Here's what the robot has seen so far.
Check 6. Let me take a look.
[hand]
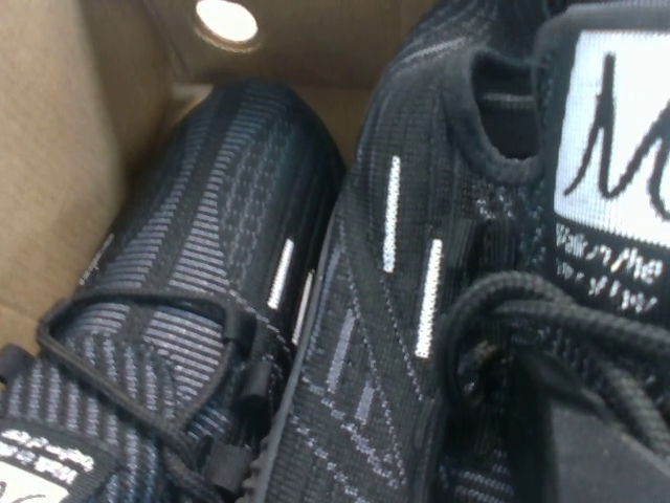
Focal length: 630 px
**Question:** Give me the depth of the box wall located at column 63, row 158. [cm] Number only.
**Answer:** 22.3

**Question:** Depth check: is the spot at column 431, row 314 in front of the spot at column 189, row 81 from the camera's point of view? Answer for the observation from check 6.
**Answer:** Yes.

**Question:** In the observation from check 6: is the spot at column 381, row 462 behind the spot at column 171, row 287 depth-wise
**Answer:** No.

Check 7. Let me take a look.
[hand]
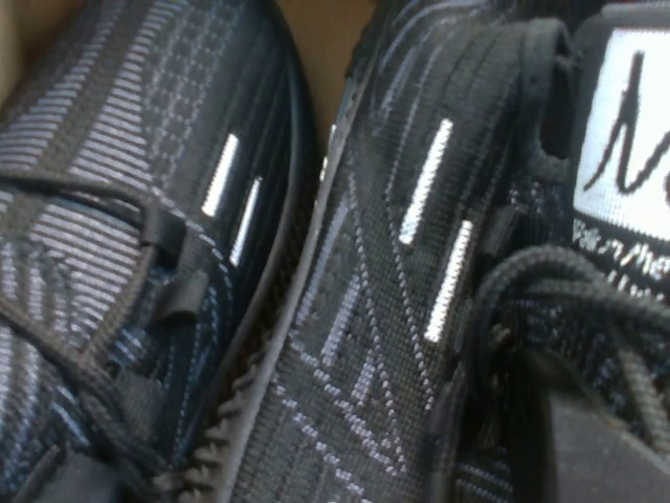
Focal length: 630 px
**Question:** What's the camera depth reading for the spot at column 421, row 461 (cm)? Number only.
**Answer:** 11.2

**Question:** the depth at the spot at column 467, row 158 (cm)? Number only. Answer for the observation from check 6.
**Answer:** 12.1

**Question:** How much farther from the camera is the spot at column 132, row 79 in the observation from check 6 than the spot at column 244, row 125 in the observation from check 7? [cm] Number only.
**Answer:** 9.1

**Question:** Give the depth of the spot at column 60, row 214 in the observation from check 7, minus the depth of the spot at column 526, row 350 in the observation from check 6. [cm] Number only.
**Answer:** 2.7

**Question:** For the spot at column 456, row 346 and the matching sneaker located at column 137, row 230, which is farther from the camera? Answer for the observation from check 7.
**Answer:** matching sneaker located at column 137, row 230

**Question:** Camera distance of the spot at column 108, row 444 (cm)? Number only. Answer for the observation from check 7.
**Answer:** 11.2

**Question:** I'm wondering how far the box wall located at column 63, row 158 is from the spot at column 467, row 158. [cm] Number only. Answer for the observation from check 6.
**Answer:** 15.8

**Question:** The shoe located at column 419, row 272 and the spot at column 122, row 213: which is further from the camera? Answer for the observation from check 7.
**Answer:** spot at column 122, row 213

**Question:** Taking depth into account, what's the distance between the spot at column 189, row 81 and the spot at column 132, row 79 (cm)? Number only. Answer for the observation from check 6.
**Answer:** 3.6

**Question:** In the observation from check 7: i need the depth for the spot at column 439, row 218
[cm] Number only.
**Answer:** 11.8

